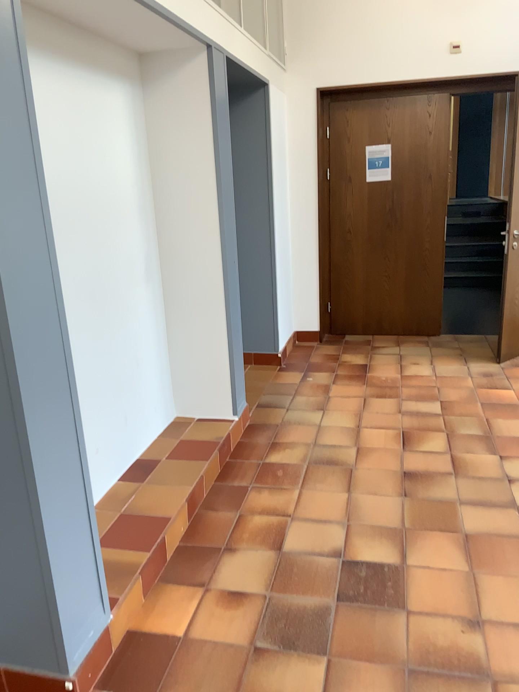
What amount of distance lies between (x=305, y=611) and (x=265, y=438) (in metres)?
1.47

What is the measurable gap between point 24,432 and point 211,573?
1103mm

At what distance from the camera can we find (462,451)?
3.16 meters

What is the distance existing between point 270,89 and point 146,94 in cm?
156

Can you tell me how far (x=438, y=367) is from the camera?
4.56 meters

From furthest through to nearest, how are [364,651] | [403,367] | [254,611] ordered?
[403,367] → [254,611] → [364,651]

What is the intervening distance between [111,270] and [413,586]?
74.4 inches

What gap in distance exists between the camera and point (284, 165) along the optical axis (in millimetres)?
4578

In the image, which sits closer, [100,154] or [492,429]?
[100,154]

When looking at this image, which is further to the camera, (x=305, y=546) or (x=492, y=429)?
(x=492, y=429)

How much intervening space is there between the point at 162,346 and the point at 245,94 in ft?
7.20

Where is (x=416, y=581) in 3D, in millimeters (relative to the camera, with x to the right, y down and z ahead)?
(597, 918, 2176)

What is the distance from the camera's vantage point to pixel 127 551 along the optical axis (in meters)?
2.25

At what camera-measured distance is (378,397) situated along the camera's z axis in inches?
158

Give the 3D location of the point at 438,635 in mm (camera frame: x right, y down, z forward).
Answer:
(598, 989, 1918)

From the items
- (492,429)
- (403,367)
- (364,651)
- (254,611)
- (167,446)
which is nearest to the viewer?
(364,651)

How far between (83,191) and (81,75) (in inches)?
19.5

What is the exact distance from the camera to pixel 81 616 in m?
1.78

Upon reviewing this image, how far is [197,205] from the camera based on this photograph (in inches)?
125

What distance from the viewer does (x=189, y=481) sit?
2.76m

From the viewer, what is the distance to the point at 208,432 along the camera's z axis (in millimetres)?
3391

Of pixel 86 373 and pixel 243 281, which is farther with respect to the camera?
pixel 243 281

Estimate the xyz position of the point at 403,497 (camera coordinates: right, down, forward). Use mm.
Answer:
(689, 758, 2744)
